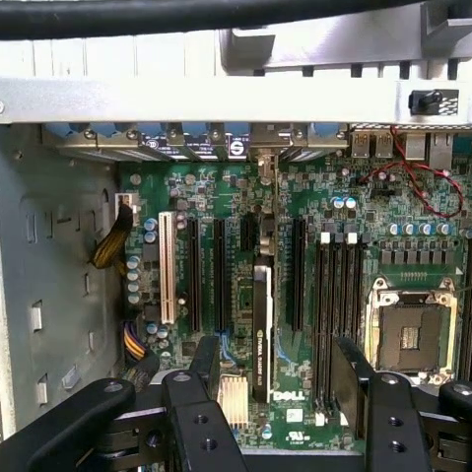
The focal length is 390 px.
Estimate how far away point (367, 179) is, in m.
0.286
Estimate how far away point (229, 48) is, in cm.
29.0
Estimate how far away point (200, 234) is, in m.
0.303
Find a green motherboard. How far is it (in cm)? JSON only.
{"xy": [348, 233], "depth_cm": 30.1}
